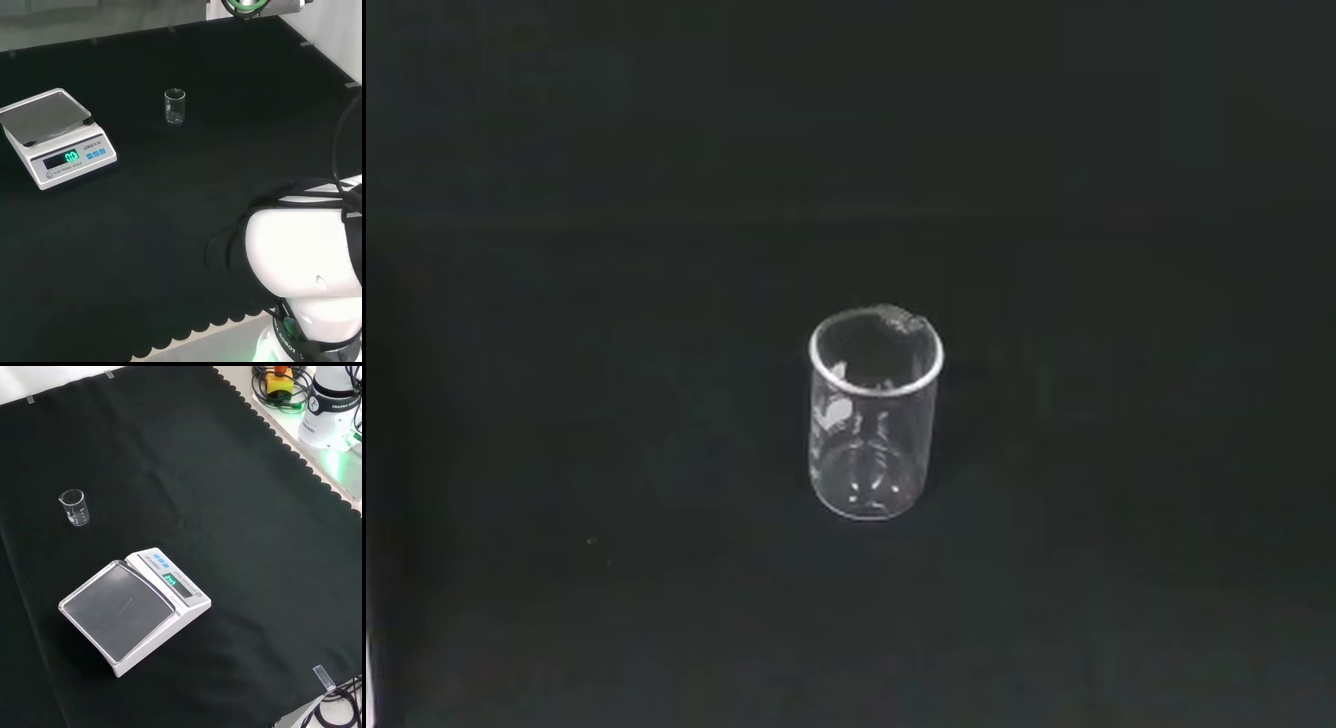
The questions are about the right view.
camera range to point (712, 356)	0.73 meters
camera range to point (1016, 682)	0.61 meters
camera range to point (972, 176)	0.84 meters
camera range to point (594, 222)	0.80 meters
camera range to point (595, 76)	0.89 meters
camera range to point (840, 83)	0.90 meters
